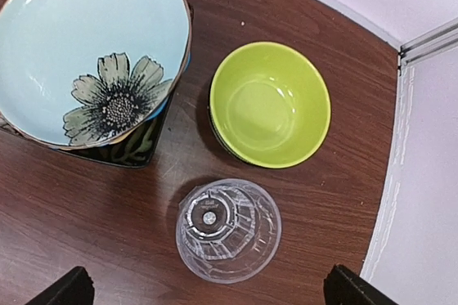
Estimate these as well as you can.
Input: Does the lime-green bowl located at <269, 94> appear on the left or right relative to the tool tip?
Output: Right.
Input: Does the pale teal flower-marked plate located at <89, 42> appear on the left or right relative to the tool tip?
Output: Left.
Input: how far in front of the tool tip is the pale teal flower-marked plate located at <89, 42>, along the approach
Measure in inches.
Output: 7.2 in.
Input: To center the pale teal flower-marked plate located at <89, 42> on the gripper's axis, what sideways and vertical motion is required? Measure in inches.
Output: 4.3 in left, then 3.0 in up.
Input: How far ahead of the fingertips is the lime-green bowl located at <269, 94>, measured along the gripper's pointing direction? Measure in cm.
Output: 20.8 cm.
